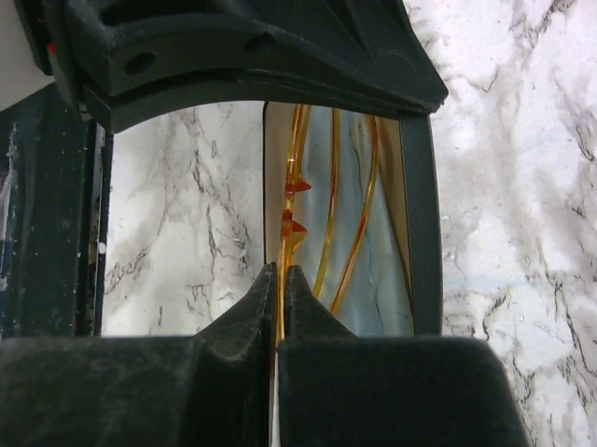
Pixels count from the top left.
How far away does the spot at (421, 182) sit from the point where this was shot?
The camera is separated from the spot at (421, 182) by 5.5 inches.
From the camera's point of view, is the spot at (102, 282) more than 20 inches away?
no
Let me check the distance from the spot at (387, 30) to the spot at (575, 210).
The 3D distance between the spot at (387, 30) and the spot at (575, 210) comes to 5.7 inches.
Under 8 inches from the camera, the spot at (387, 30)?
yes
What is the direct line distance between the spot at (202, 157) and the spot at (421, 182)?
Taking depth into account, the spot at (202, 157) and the spot at (421, 182) are 6.1 inches apart.
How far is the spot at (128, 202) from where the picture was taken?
The spot at (128, 202) is at a depth of 9.9 inches.
